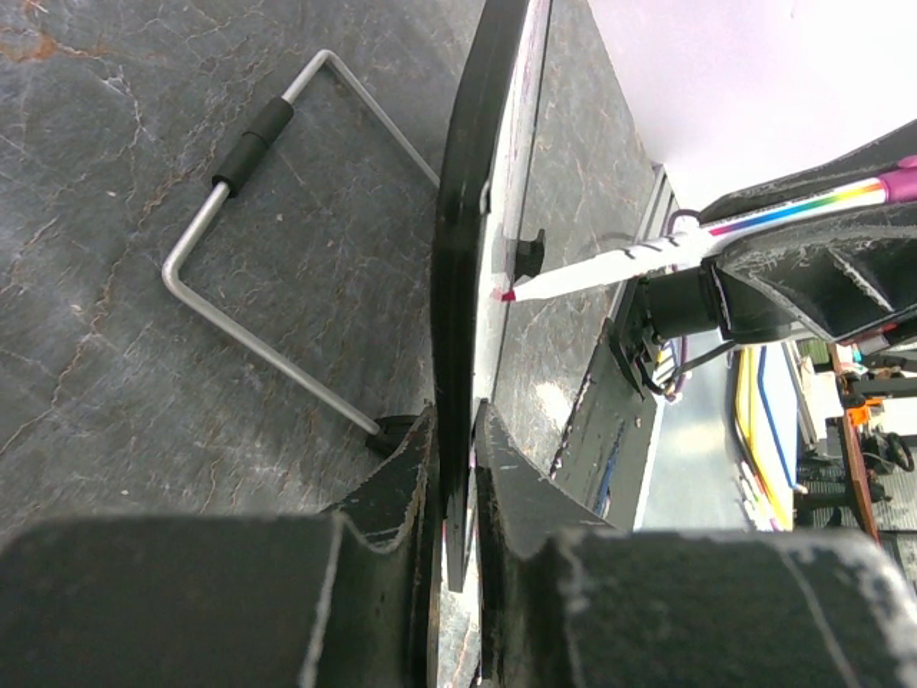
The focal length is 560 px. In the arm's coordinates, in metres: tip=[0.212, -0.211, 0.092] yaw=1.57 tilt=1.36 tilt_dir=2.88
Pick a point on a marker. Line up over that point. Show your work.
Marker: pixel (893, 187)
Spot straight below the gripper: (273, 456)
Gap right in the picture: about 0.090 m
Gap up in the picture: about 0.075 m
Picture right, in the arm's axes = (cos(yaw), sin(yaw)) = (cos(1.57), sin(1.57)) = (0.001, 1.000)
Picture up, in the arm's axes = (-sin(yaw), cos(yaw)) = (-1.000, 0.001)
Move = gap right * picture right + gap up * picture up = 0.090 * (0.001, 1.000) + 0.075 * (-1.000, 0.001) = (-0.075, 0.090) m
Goal = tip + move = (0.212, -0.211) + (-0.075, 0.090) = (0.137, -0.121) m
Distance to move = sqrt((-0.075)^2 + 0.090^2) = 0.117 m
Lined up before moving (within 0.02 m)? 0.117 >= 0.02, so no
